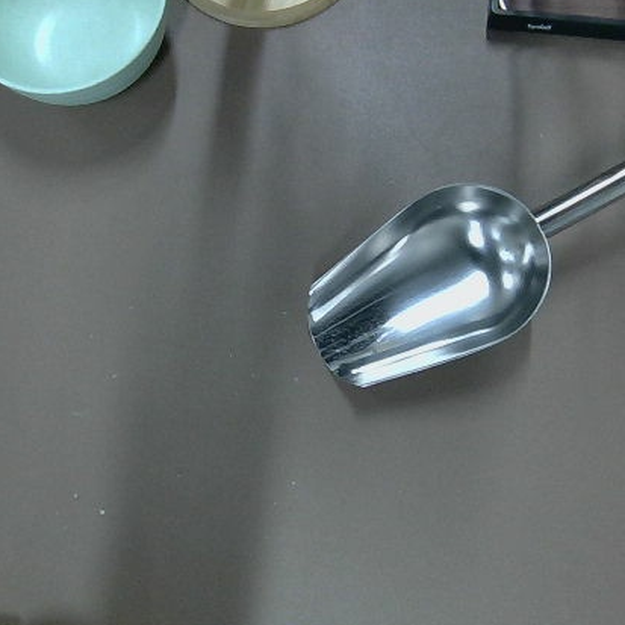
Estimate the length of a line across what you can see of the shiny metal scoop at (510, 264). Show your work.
Physical span ≈ 8.3 cm
Edges: (471, 185), (535, 313)
Span in the image = √((535 − 471)² + (313 − 185)²) = 143 px
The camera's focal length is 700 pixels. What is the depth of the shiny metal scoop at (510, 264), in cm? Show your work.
Distance = focal length × physical span / span in the image = 700 × 8.3 / 143 = 40.6 cm
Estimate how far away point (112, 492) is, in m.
0.429
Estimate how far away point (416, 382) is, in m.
0.433
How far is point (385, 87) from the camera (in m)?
0.468
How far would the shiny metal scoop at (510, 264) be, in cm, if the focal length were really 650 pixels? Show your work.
Distance = focal length × physical span / span in the image = 650 × 8.3 / 143 = 37.7 cm
